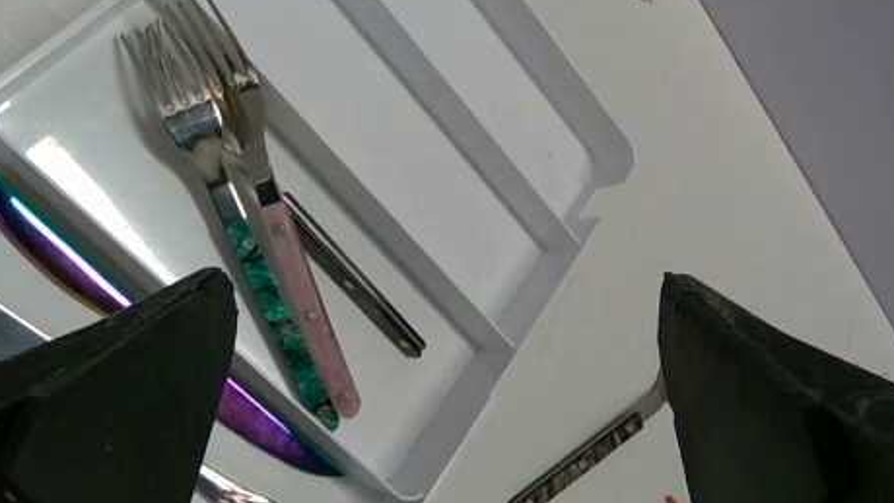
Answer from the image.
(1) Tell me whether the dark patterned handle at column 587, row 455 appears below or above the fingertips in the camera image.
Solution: In the camera image, the dark patterned handle at column 587, row 455 is below the fingertips.
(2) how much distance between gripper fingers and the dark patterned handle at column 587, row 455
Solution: 37.0cm.
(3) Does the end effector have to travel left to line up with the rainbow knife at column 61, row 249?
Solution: Yes.
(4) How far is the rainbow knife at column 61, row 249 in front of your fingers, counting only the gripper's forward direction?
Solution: Estimated 10.5cm.
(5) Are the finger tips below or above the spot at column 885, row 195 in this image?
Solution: The finger tips appear below the spot at column 885, row 195 in the image.
